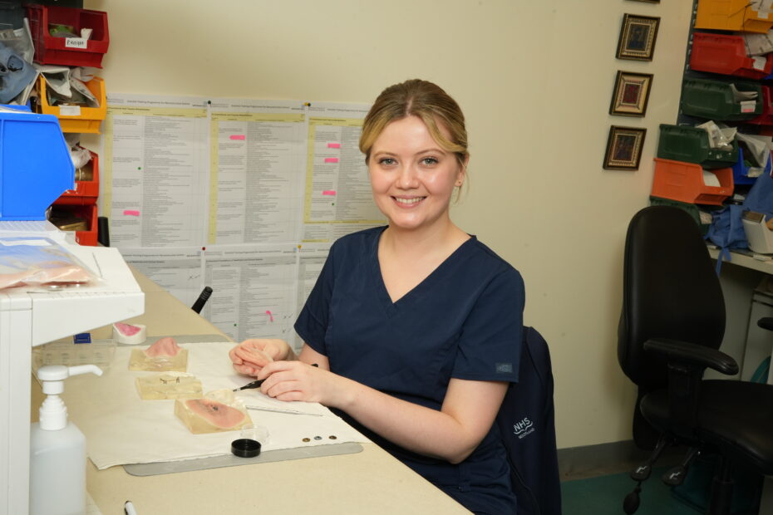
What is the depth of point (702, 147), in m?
3.088
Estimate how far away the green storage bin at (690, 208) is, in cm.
312.1
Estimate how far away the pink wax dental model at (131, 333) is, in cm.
158.8
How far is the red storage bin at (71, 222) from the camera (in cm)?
215.4
